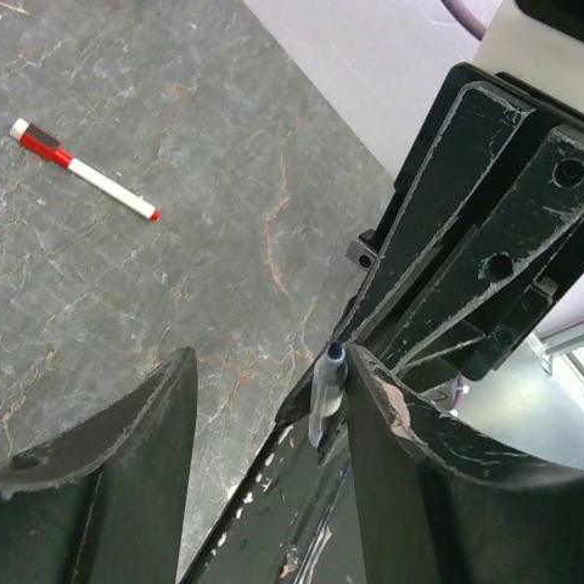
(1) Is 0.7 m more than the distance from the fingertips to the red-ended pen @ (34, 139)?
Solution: yes
